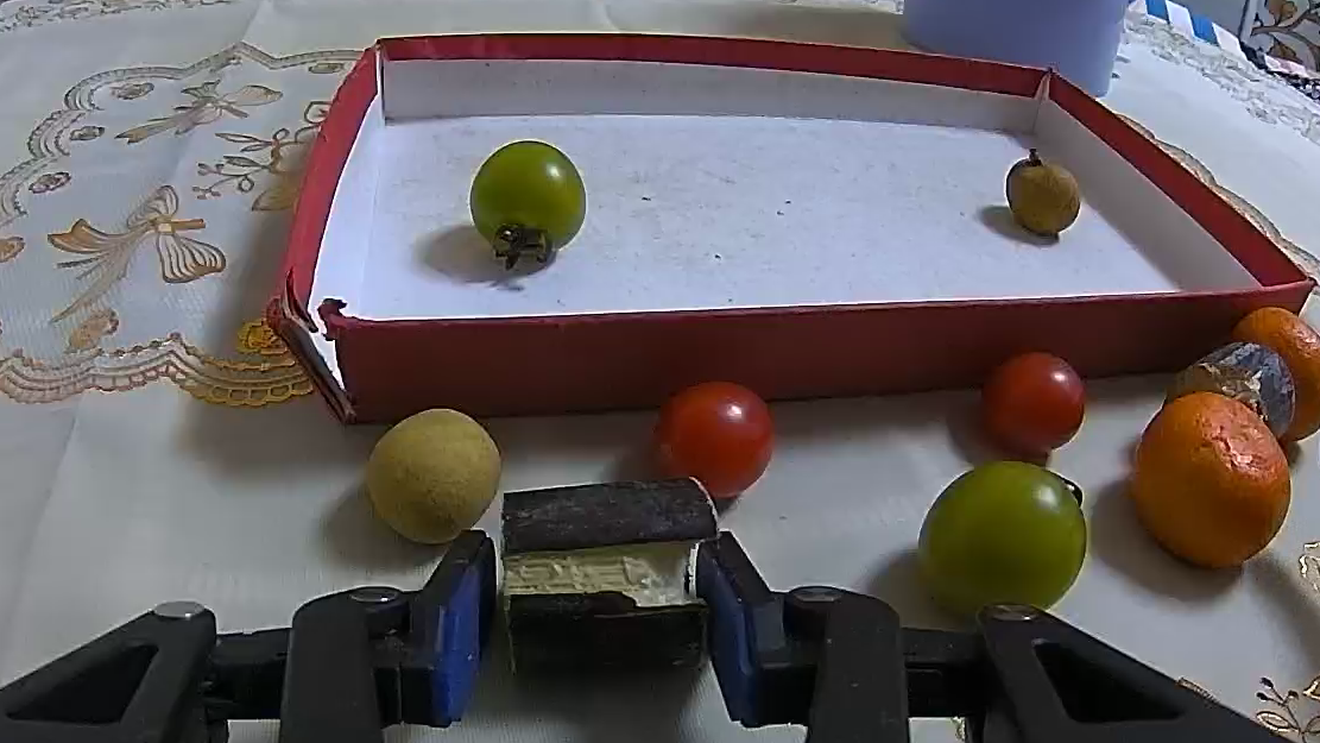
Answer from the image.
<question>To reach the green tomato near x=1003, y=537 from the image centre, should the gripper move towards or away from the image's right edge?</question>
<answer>towards</answer>
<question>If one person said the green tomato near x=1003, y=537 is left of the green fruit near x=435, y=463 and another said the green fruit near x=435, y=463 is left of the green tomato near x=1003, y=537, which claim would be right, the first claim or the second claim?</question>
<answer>the second claim</answer>
